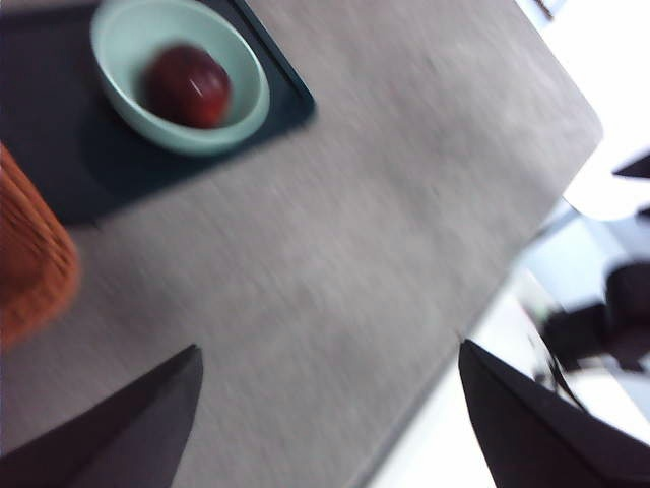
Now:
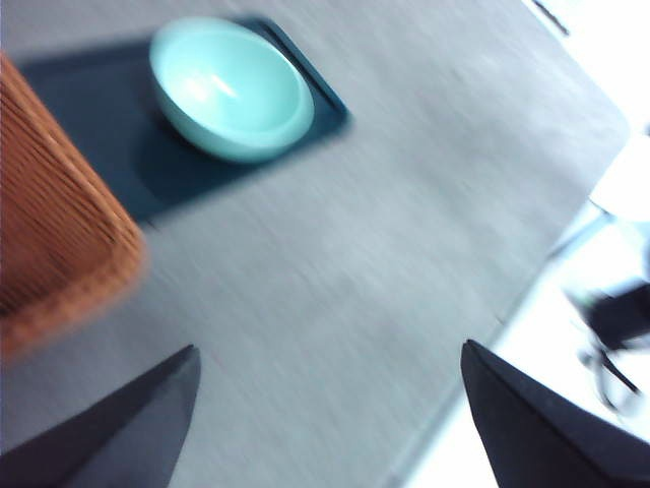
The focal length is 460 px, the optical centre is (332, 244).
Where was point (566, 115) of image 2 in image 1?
[537, 114]
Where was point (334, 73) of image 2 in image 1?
[304, 57]
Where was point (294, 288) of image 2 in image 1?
[247, 299]
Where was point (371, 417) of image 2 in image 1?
[321, 439]
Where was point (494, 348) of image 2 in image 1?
[450, 361]
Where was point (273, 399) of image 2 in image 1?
[218, 424]
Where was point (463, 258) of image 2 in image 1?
[426, 266]
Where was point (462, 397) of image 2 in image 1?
[415, 413]
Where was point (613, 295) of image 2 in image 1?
[570, 311]
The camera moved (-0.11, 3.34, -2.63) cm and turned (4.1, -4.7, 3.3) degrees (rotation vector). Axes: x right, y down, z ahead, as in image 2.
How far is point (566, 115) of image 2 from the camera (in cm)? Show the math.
In image 1: (537, 114)
Lens distortion: small
With the camera's turn undone = (537, 114) rotated by (-4.1, 4.7, -3.3) degrees = (572, 132)
Parallax in y = 132 - 115 = 17 px
Pixels from centre = 132 - 244 = -112 px
Depth = (focal length * move down - pixels from centre * move ahead) / parallax = (460 * 3.34 - (-112) * (-2.63)) / 17 = (1536.4 - 294.56) / 17 = 1241.84 / 17 = 73.0 cm
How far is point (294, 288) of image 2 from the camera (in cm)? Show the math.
In image 1: (247, 299)
Lens distortion: small
With the camera's turn undone = (247, 299) rotated by (-4.1, 4.7, -3.3) degrees = (289, 336)
Parallax in y = 336 - 288 = 48 px
Pixels from centre = 336 - 244 = 92 px
Depth = (focal length * move down - pixels from centre * move ahead) / parallax = (460 * 3.34 - 92 * (-2.63)) / 48 = (1536.4 - (-241.96)) / 48 = 1778.36 / 48 = 37.0 cm
